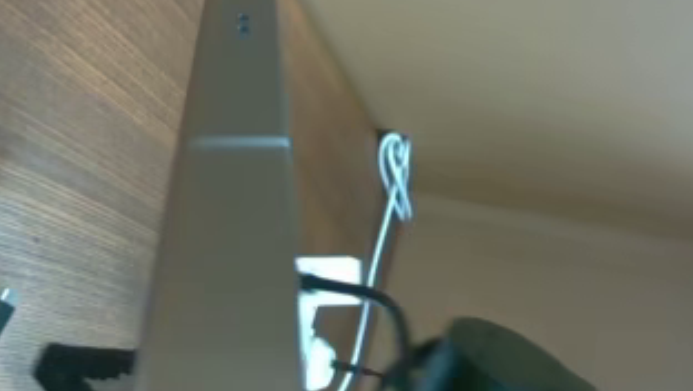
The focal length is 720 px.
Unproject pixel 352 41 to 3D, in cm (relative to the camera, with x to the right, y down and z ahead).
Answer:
(0.2, -14.3, 67.6)

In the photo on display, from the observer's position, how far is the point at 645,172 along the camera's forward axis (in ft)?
2.707

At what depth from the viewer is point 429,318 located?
1.068 meters

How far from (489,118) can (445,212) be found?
333mm

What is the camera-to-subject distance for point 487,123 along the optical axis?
31.24 inches

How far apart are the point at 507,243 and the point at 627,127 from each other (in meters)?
0.370

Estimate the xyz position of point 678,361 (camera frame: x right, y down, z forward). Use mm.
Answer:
(415, 211, 974)

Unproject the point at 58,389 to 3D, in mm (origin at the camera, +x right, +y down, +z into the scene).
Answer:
(-126, 85, 300)

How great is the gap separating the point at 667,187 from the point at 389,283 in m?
0.400

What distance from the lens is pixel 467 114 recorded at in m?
0.784

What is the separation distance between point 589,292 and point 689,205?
18.1cm

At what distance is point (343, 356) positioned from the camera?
0.926 meters

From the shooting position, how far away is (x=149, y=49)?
416 mm

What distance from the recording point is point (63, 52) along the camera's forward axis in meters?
0.345

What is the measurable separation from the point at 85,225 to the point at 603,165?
24.49 inches

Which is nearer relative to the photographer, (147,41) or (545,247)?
(147,41)

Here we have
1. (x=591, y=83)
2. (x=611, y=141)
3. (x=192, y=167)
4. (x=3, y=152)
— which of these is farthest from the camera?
(x=611, y=141)

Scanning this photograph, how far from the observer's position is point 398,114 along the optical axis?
831mm

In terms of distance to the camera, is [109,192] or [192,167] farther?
[109,192]

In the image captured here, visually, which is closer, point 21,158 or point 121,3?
point 21,158

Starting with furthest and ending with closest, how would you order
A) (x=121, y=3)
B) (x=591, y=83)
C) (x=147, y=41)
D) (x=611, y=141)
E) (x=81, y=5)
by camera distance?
(x=611, y=141), (x=591, y=83), (x=147, y=41), (x=121, y=3), (x=81, y=5)

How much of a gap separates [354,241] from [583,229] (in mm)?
357

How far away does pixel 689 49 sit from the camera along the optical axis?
0.563 m
